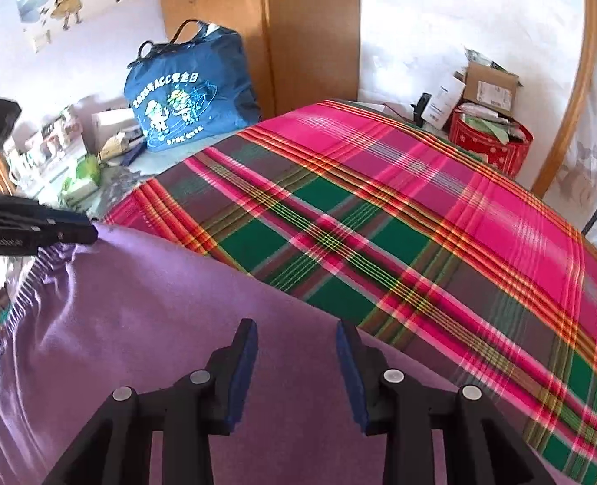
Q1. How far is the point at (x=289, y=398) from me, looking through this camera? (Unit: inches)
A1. 4.6

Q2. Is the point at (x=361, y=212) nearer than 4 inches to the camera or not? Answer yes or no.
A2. No.

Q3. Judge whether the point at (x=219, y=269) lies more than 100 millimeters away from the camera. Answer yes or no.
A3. Yes.

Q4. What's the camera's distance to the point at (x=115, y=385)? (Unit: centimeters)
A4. 12.1

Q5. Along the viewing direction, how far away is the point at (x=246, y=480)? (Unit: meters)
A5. 0.089

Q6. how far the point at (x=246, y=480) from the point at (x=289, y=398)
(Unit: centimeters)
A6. 5.1

